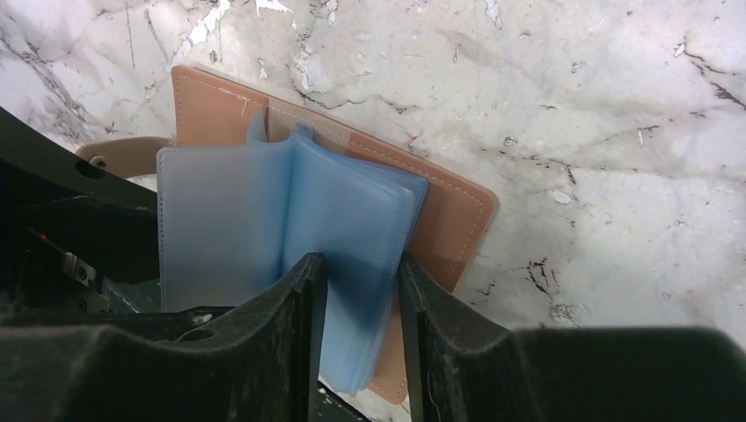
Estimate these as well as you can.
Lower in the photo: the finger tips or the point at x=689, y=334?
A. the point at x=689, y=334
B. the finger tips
A
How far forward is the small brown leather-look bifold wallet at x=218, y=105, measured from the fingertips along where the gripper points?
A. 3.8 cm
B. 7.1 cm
B
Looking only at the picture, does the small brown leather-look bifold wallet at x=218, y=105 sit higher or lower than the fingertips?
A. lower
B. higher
B
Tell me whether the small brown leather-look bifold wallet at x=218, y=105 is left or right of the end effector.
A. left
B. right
A
